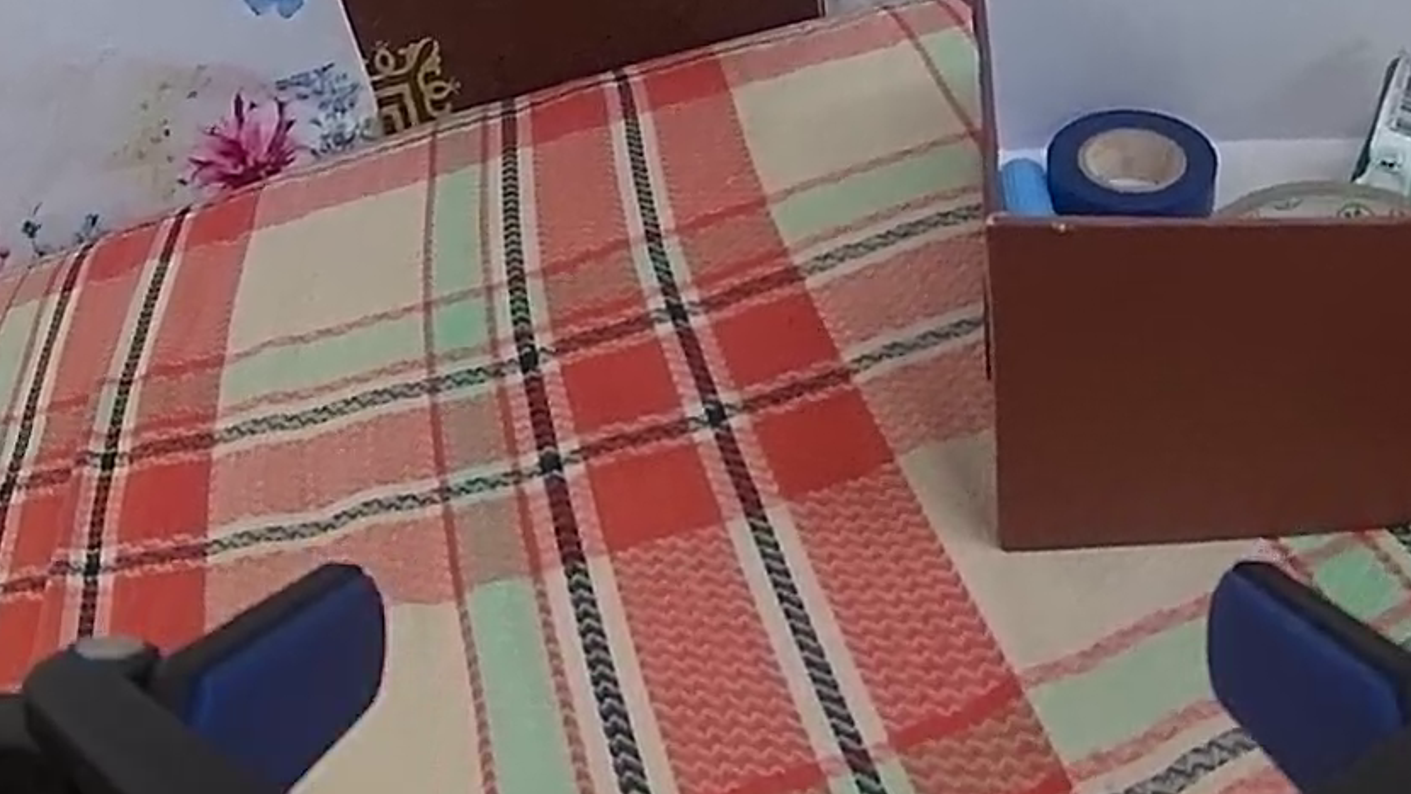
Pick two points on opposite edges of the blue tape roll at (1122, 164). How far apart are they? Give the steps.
Actual size ≈ 5.6 cm
Edge pixels: (1046, 163), (1216, 163)
Size in the image = 1216 - 1046 = 170 px
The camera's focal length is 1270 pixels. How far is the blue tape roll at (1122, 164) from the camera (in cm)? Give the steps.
Depth = focal length · actual size / size in the image = 1270 · 5.6 / 170 = 41.8 cm
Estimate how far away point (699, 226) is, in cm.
43.9
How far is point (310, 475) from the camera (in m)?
0.37
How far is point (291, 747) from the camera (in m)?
0.11
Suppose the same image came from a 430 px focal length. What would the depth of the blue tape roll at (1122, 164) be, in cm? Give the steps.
Depth = focal length · actual size / size in the image = 430 · 5.6 / 170 = 14.2 cm
